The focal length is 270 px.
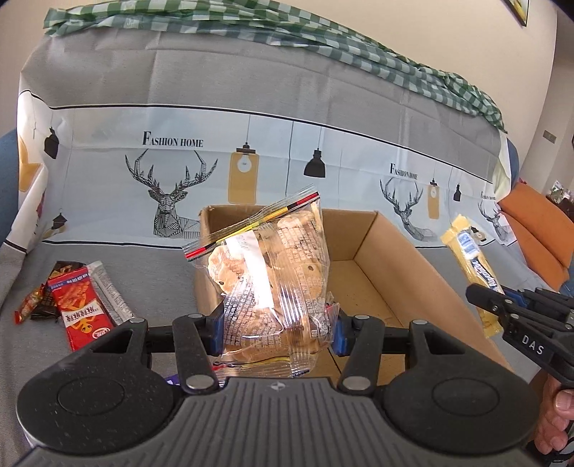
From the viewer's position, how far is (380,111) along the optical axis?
0.609 meters

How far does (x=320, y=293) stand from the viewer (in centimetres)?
12.8

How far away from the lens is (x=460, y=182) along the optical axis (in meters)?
0.812

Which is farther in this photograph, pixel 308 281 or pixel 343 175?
pixel 343 175

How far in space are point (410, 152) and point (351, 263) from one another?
0.453m

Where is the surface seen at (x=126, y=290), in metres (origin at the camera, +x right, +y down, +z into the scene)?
(-0.216, 0.070, 0.326)

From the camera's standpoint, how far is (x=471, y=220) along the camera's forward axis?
0.861m

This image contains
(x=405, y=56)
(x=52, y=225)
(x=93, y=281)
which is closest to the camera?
(x=93, y=281)

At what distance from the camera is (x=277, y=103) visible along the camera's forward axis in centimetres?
52.1

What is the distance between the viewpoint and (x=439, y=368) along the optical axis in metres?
0.060

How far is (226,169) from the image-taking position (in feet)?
1.742

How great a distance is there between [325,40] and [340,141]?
25.4cm

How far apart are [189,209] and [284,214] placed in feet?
1.292

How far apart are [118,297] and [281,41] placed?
0.572 metres

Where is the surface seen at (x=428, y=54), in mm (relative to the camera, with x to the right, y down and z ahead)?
(542, -676, 682)

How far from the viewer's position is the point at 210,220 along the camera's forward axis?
31.5 centimetres

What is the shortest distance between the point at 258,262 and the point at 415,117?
75.9 centimetres

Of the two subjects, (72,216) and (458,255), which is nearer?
(458,255)

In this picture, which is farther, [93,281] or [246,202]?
[246,202]

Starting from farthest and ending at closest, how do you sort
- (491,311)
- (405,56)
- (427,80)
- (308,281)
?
(405,56)
(427,80)
(491,311)
(308,281)

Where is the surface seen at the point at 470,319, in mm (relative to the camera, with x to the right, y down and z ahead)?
(236, 98, 258)

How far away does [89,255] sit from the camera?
34.4 centimetres

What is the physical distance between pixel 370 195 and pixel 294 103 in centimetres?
30.7
